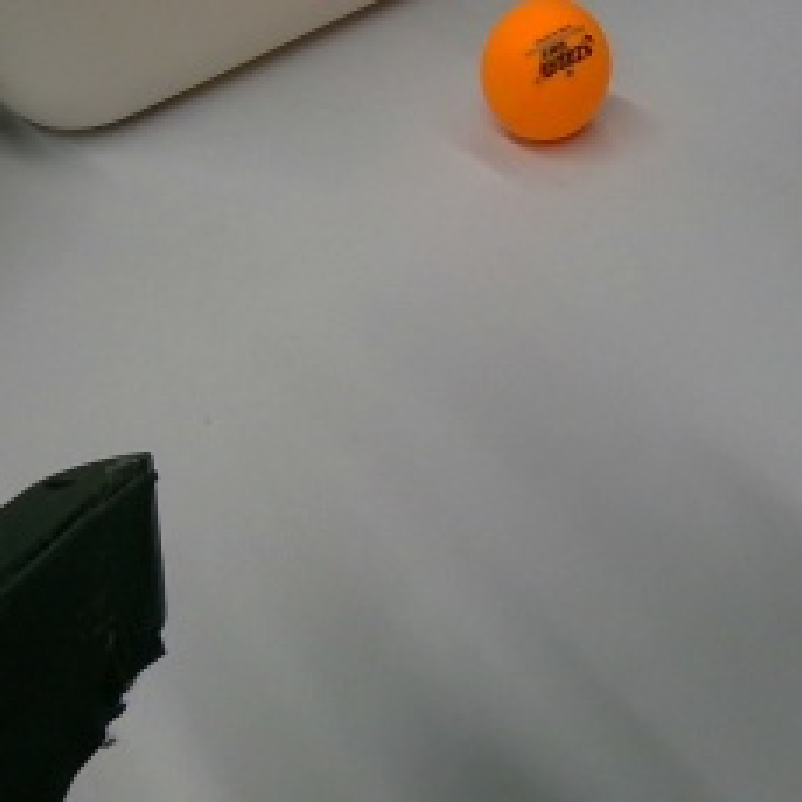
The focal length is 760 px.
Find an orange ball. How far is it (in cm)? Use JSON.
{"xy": [544, 61], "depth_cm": 21.7}
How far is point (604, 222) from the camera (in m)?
0.220
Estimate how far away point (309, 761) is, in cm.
13.9
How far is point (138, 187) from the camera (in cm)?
25.0
